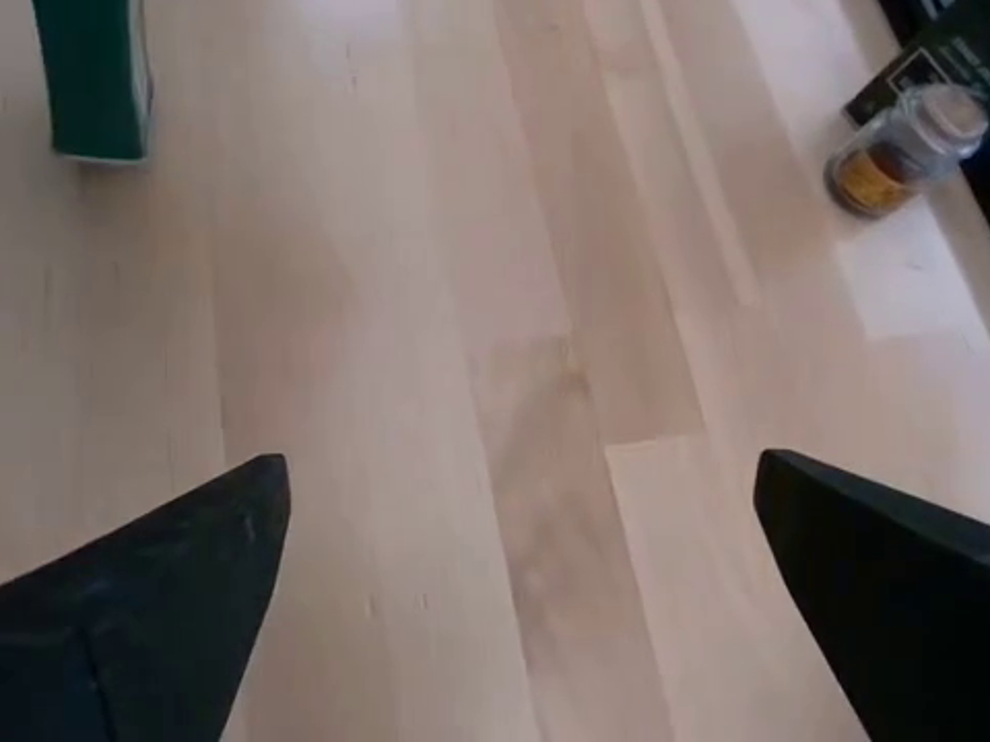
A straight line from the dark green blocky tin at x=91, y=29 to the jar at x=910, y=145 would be 32.3 cm long.
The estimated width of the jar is 3.9 cm.
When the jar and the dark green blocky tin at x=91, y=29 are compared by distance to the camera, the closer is the dark green blocky tin.
